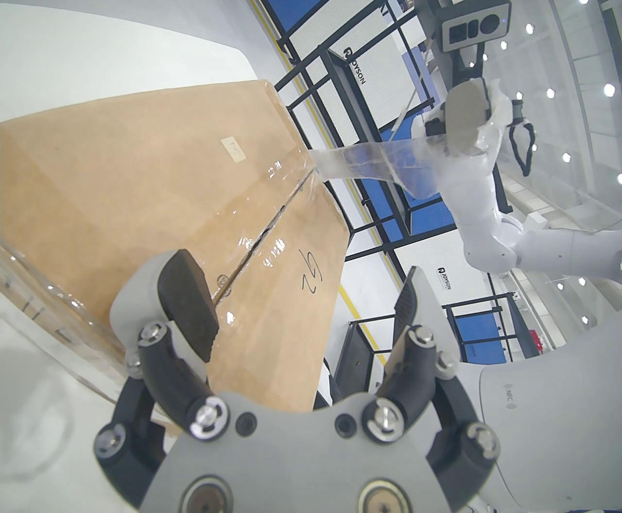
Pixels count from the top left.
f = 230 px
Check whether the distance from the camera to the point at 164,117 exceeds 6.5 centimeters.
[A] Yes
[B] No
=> [A]
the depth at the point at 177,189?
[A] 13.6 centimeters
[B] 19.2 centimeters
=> [A]
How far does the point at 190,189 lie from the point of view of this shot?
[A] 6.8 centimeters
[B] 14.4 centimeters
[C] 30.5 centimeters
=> [B]
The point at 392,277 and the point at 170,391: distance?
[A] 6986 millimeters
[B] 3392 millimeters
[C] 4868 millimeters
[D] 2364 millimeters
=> [B]
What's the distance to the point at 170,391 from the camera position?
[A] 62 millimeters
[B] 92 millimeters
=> [A]
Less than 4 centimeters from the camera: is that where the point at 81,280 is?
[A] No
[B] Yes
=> [A]
